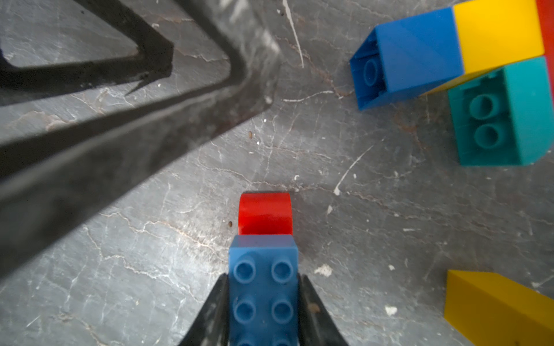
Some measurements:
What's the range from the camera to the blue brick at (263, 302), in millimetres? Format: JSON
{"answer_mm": 80}
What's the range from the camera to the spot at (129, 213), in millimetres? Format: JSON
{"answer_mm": 132}
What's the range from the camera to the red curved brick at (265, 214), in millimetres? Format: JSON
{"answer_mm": 109}
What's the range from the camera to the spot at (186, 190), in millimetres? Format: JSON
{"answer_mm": 130}
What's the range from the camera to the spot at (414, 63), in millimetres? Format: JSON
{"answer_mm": 94}
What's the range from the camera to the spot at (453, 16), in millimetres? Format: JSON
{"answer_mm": 93}
